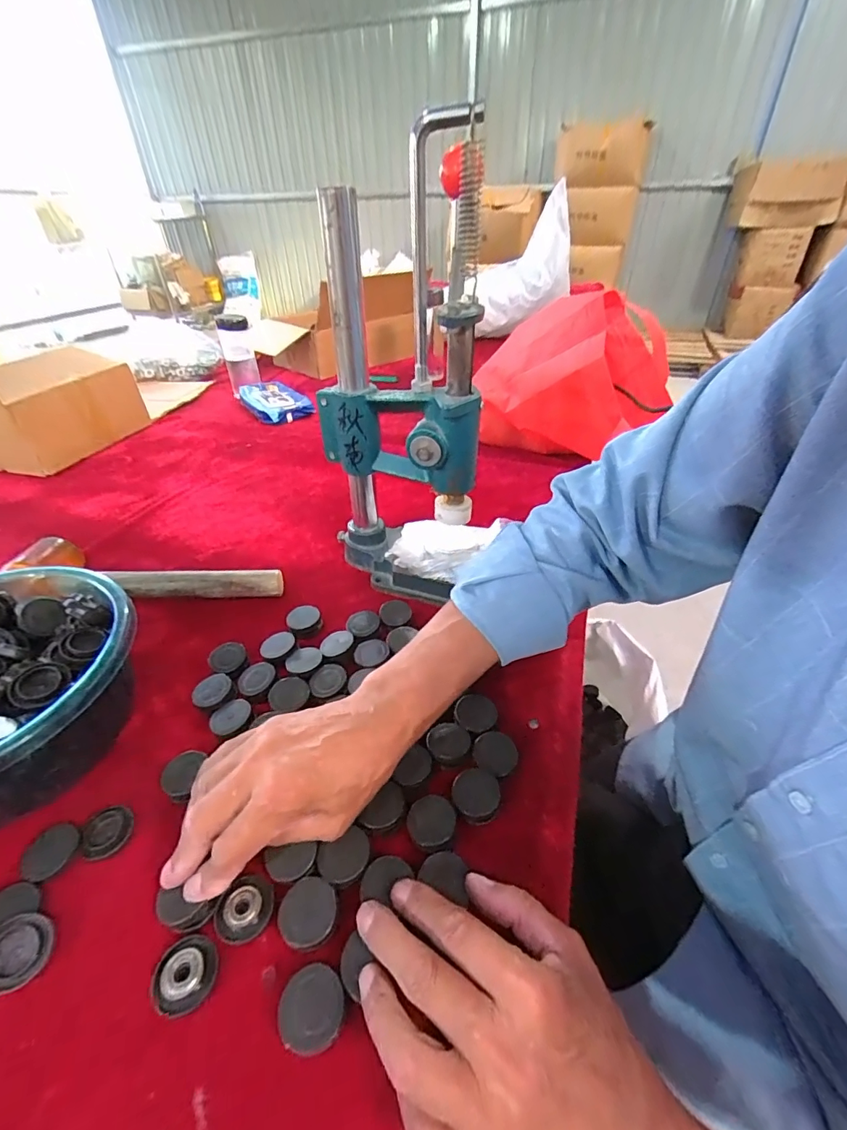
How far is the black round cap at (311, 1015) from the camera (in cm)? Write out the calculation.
Edges: (312, 963), (312, 1056)
Actual size ≈ 4.8 cm
Size in the image = 1056 − 963 = 93 px
Focal length ≈ 450 px
Distance from the camera = focal length × actual size ÷ size in the image = 450 × 4.8 ÷ 93 = 23.2 cm
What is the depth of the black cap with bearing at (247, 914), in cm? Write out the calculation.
Edges: (244, 878), (244, 944)
Actual size ≈ 4.0 cm
Size in the image = 944 − 878 = 66 px
Distance from the camera = focal length × actual size ÷ size in the image = 450 × 4.0 ÷ 66 = 27.3 cm
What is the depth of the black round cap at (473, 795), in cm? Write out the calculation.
Edges: (476, 767), (476, 823)
Actual size ≈ 4.0 cm
Size in the image = 823 − 767 = 56 px
Distance from the camera = focal length × actual size ÷ size in the image = 450 × 4.0 ÷ 56 = 32.1 cm
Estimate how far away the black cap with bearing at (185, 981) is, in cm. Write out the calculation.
Edges: (185, 936), (185, 1015)
Actual size ≈ 4.3 cm
Size in the image = 1015 − 936 = 79 px
Distance from the camera = focal length × actual size ÷ size in the image = 450 × 4.3 ÷ 79 = 24.5 cm
